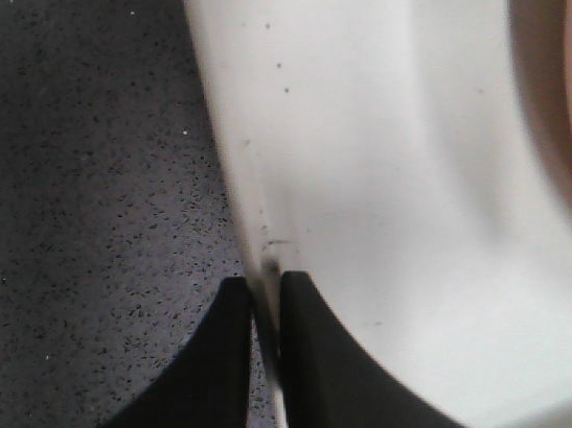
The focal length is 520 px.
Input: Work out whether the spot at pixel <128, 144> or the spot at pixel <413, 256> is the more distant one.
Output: the spot at pixel <128, 144>
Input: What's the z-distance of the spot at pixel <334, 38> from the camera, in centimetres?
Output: 12.3 cm
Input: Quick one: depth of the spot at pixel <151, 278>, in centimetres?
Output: 24.8 cm
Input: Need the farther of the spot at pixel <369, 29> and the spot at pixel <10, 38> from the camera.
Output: the spot at pixel <10, 38>
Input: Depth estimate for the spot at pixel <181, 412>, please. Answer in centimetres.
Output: 6.7 cm
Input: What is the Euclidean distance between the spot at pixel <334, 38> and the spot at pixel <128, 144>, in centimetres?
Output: 15.3 cm
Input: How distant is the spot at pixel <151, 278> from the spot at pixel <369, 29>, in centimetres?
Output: 16.8 cm
